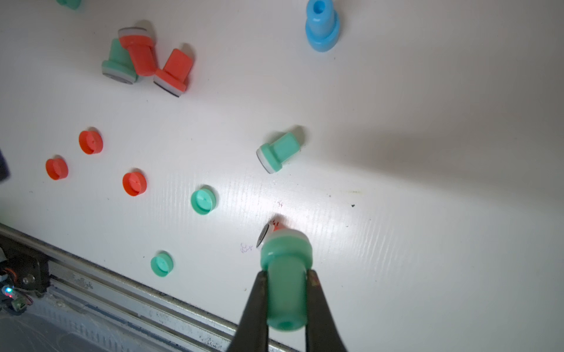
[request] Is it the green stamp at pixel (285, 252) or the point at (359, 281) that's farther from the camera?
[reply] point at (359, 281)
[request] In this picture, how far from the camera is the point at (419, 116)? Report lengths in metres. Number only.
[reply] 0.160
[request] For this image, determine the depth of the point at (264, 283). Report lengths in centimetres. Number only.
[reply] 8.5
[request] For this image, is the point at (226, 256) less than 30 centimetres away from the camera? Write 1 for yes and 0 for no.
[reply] 1
